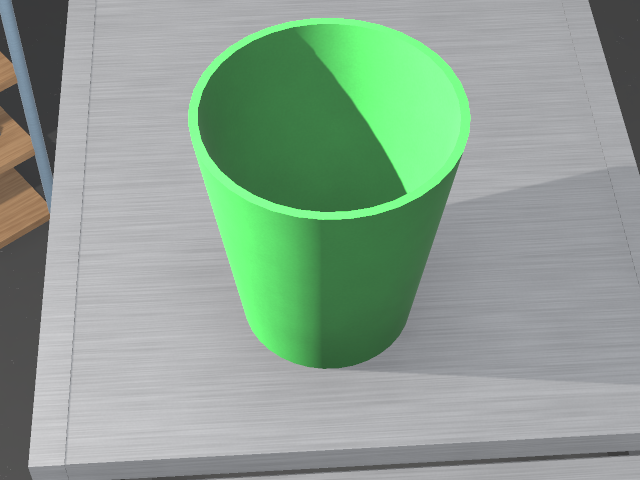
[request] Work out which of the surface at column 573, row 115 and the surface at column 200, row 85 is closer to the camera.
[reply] surface at column 200, row 85
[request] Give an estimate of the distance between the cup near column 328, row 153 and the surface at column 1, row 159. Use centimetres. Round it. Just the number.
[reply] 188
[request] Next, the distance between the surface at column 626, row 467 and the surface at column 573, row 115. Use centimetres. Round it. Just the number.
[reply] 16
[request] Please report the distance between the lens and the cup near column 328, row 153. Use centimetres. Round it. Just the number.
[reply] 48
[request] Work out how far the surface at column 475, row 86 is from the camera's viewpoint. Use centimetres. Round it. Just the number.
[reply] 57
